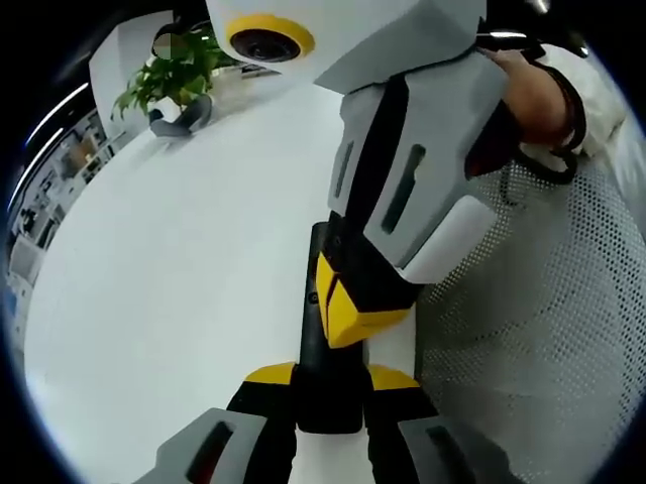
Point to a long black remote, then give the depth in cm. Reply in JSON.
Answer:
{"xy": [325, 343], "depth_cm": 11.1}

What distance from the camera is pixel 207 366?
119 millimetres

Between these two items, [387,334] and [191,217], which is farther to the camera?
[191,217]

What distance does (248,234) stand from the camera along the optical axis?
186 mm

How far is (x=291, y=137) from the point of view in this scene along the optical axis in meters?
0.302

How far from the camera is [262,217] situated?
7.82 inches

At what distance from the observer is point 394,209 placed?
0.059 metres

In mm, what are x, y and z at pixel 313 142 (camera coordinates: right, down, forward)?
(-30, -174, 290)

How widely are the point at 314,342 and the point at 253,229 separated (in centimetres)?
12.5

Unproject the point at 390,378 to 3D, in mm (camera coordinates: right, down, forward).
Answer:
(27, 57, 87)

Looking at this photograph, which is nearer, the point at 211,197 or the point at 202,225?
the point at 202,225

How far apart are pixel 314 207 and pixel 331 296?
0.128 metres

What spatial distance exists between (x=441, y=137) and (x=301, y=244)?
0.493 ft

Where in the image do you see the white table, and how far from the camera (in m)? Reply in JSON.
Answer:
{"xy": [172, 282], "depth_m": 0.156}

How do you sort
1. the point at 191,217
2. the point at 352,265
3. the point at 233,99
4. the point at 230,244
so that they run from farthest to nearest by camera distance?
the point at 233,99 > the point at 191,217 > the point at 230,244 > the point at 352,265

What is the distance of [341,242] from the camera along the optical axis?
9.0cm

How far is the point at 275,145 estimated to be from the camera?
288 mm

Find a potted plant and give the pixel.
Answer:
(174,73)

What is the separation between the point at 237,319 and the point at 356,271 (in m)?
0.109

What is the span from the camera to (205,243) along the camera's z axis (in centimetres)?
18.1
